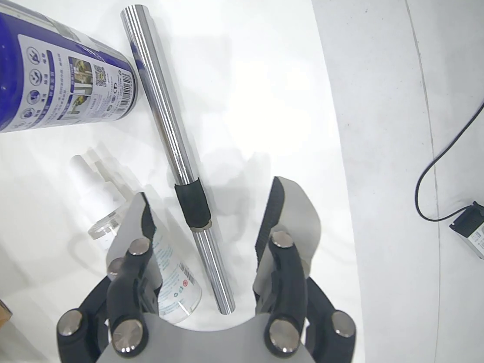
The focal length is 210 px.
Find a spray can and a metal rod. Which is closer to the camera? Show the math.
Spray can: at (31, 67), depth ≈ 6.3 cm
Metal rod: at (170, 127), depth ≈ 12.8 cm
Compare the depths: 6.3 < 12.8
Answer: spray can
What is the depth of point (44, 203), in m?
0.177
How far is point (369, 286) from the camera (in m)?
0.812
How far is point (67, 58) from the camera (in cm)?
7.6
